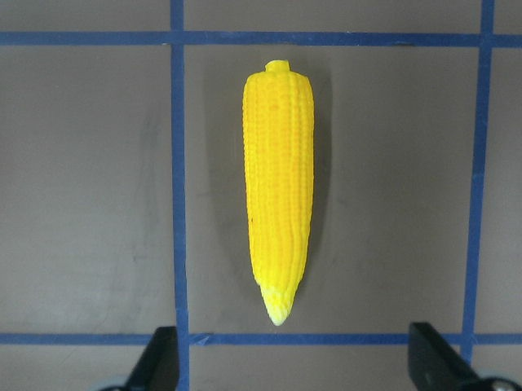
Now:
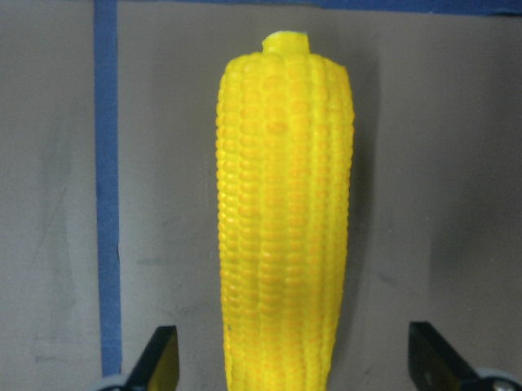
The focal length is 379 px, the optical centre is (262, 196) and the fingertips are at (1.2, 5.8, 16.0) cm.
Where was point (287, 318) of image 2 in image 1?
[282, 205]
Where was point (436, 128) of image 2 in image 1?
[364, 111]
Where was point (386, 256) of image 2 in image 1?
[340, 188]
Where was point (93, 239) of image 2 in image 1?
[169, 181]
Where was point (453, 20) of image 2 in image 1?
[371, 49]
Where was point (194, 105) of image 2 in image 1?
[227, 101]
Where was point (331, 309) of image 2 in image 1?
[305, 205]
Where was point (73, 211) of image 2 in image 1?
[159, 165]
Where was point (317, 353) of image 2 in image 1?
[299, 229]
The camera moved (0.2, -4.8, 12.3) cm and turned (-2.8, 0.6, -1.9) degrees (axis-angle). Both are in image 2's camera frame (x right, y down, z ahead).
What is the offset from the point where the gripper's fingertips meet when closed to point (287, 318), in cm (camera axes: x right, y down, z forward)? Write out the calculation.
Match in image 1: (282, 205)
Lens distortion: small
Corrected for the turn = (282, 205) rotated by (2.8, -0.6, 1.9) degrees = (278, 187)
Disparity in y = 187 − 318 = -131 px
Pixels from centre = 187 − 196 = -9 px
Depth = (focal length × move down − pixels from centre × move ahead) ÷ disparity = (379 × (-4.8) − (-9) × 12.3) ÷ (-131) = (-1819.2 − (-110.7)) ÷ (-131) = -1708.5 ÷ (-131) = 13.0 cm
Right of the camera = (x − centre x) × depth ÷ focal length = (287 − 262) × 13.0 ÷ 379 = 0.9 cm
Down from the camera = (y − centre y) × depth ÷ focal length = (318 − 196) × 13.0 ÷ 379 = 4.2 cm
From the fingertips = (right, down, depth) − fingertips = (0.9, 4.2, 13.0) − (1.2, 5.8, 16.0) = (-0.3, -1.6, -3.0) cm
Between the fingers? no
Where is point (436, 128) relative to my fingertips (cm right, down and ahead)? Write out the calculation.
Match in image 1: (364, 111)
Lens distortion: small
Corrected for the turn = (364, 111) rotated by (2.8, -0.6, 1.9) degrees = (364, 95)
Disparity in x = 364 − 436 = -72 px
Pixels from centre = 364 − 262 = 102 px
Depth = (focal length × move right − pixels from centre × move ahead) ÷ disparity = (379 × 0.2 − 102 × 12.3) ÷ (-72) = (75.8 − 1254.6) ÷ (-72) = -1178.8 ÷ (-72) = 16.4 cm
Right of the camera = (x − centre x) × depth ÷ focal length = (436 − 262) × 16.4 ÷ 379 = 7.5 cm
Down from the camera = (y − centre y) × depth ÷ focal length = (128 − 196) × 16.4 ÷ 379 = -2.9 cm
From the fingertips = (right, down, depth) − fingertips = (7.5, -2.9, 16.4) − (1.2, 5.8, 16.0) = (6.3, -8.7, 0.4) cm
Between the fingers? no
